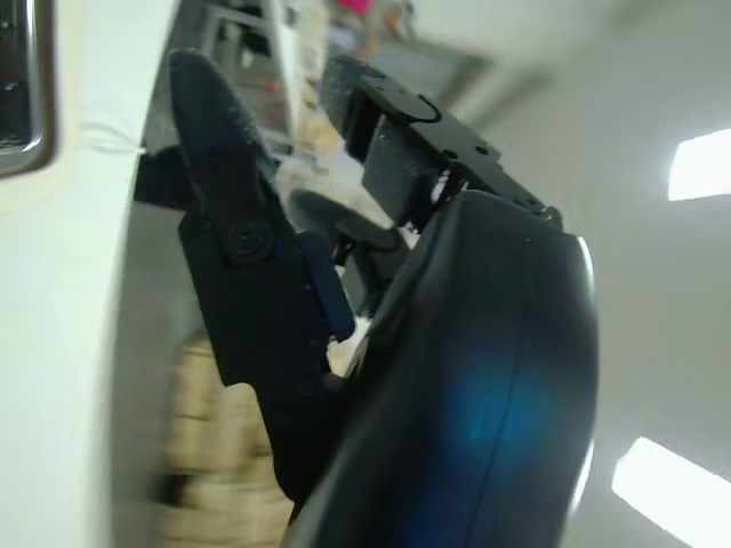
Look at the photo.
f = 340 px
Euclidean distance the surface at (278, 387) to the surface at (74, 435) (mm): 538
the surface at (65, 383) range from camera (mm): 410
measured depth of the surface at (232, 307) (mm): 74
